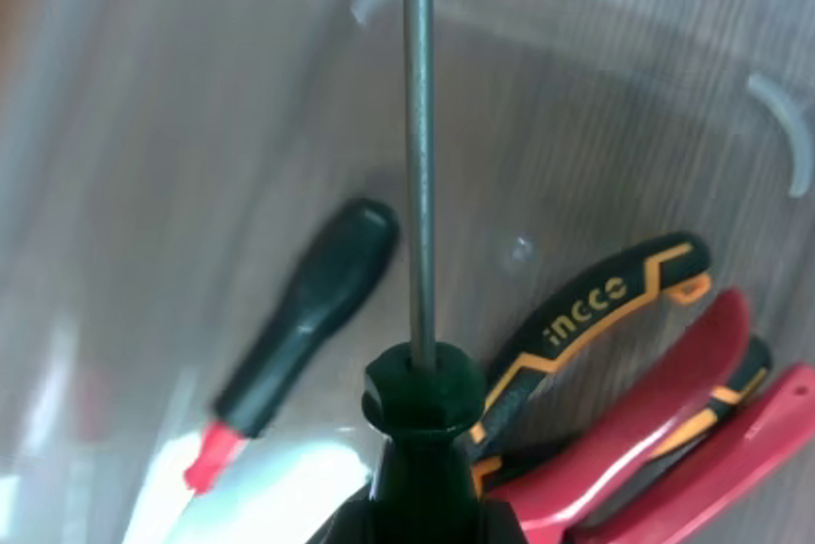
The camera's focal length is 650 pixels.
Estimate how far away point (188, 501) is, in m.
0.20
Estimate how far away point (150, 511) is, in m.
0.20
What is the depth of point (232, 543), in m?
0.20
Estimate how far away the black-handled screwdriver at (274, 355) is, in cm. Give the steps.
Physical size ≈ 10.0 cm
Edges: (184, 476), (387, 206)
Apparent size = √((387 − 184)² + (476 − 206)²) = 338 px
Distance = focal length × physical size ÷ apparent size = 650 × 10.0 ÷ 338 = 19.2 cm
